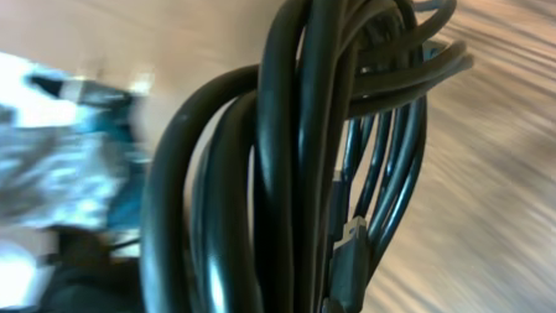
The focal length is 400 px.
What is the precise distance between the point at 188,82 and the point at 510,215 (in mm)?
558

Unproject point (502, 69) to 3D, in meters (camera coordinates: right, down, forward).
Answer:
(0.124, -0.048, 0.214)

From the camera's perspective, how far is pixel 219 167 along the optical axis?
0.211ft

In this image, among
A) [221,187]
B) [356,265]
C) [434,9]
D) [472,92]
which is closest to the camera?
[221,187]

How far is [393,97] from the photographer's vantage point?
0.343 feet

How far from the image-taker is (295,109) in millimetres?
73

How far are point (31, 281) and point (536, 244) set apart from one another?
398 millimetres

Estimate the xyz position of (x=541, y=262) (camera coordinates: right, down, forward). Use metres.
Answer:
(0.125, 0.050, 0.178)

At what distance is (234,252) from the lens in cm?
5.8

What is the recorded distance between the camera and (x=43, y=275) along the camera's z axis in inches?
14.66

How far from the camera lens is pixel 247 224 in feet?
0.202

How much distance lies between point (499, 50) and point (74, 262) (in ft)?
1.271

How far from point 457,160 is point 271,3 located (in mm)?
318

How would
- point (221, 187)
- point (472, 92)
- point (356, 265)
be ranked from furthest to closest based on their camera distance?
point (472, 92)
point (356, 265)
point (221, 187)

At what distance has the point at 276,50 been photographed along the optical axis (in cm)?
7.5

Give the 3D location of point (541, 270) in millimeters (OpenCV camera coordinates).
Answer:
(125, 54, 177)

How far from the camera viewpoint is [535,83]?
19.6 cm

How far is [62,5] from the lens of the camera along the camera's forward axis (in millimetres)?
764

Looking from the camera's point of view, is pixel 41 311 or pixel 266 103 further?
pixel 41 311

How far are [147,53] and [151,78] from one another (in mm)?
51

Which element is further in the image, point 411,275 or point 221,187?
point 411,275

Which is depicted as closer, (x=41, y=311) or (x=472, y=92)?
(x=472, y=92)

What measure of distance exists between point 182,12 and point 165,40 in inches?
3.57
